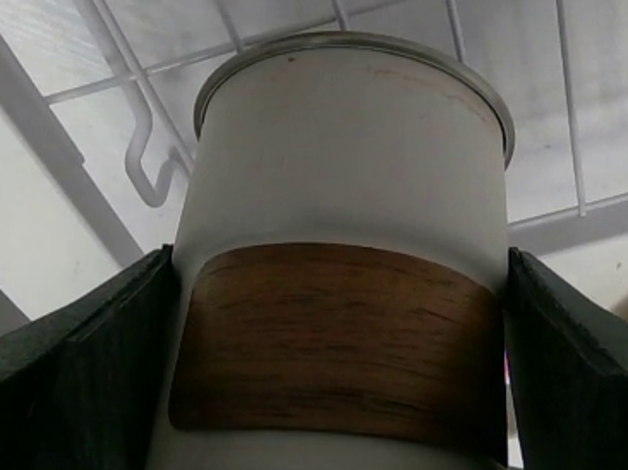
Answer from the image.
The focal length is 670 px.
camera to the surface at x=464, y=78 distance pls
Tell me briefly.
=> The distance between the lens and the surface at x=464, y=78 is 13.2 cm.
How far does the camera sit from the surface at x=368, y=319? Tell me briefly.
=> The surface at x=368, y=319 lies at roughly 10.3 cm from the camera.
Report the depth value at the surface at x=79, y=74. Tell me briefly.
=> Measured from the camera, the surface at x=79, y=74 is 21.6 cm away.
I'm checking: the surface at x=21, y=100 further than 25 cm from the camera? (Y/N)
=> N
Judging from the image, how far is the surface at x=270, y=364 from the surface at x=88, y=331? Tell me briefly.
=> Measured point to point, the surface at x=270, y=364 and the surface at x=88, y=331 are 2.7 cm apart.
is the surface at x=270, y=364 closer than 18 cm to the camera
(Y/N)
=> Y
